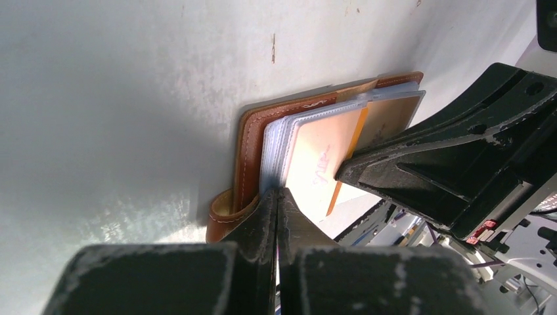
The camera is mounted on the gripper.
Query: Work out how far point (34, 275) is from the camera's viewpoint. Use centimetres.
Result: 8.6 cm
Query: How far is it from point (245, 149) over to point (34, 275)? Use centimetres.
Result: 7.9 cm
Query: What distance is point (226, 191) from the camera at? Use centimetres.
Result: 12.9 cm
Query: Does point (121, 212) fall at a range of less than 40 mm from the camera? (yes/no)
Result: no
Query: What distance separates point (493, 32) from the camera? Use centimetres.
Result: 29.7 cm
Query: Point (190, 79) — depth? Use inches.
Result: 3.4 in
